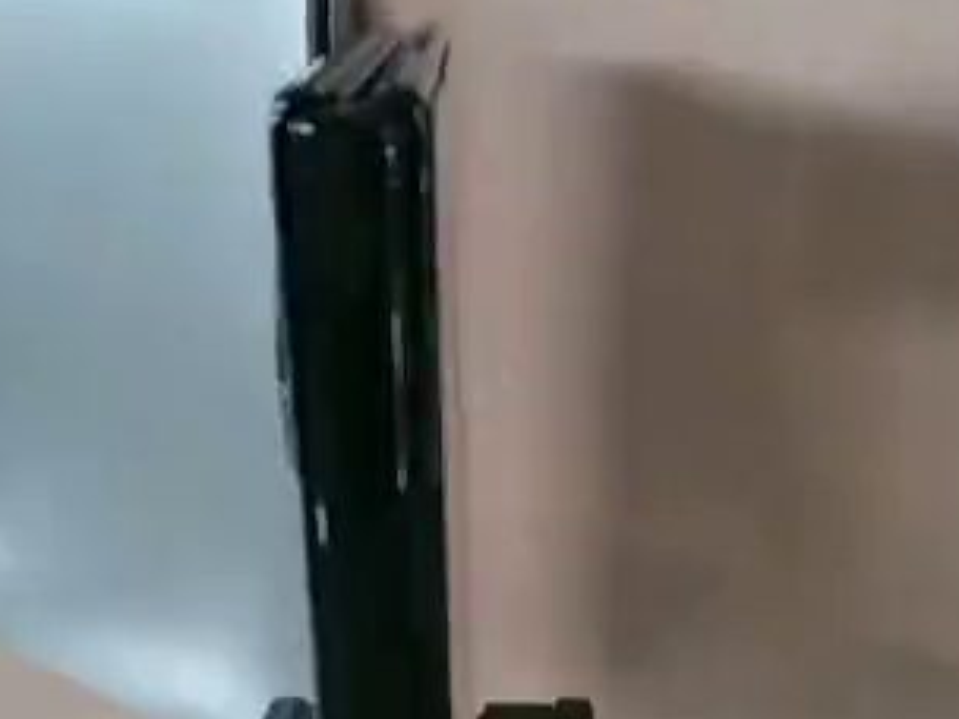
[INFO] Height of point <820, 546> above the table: 0.0 cm
